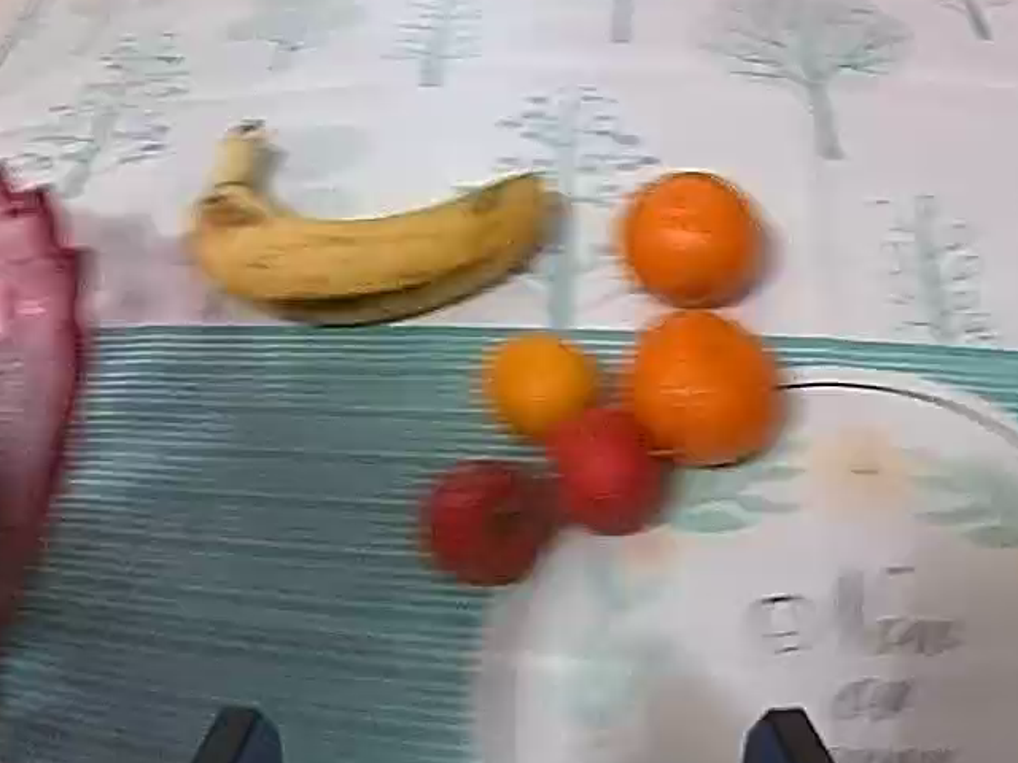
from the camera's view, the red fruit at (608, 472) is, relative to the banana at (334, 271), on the right.
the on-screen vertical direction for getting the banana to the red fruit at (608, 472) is down
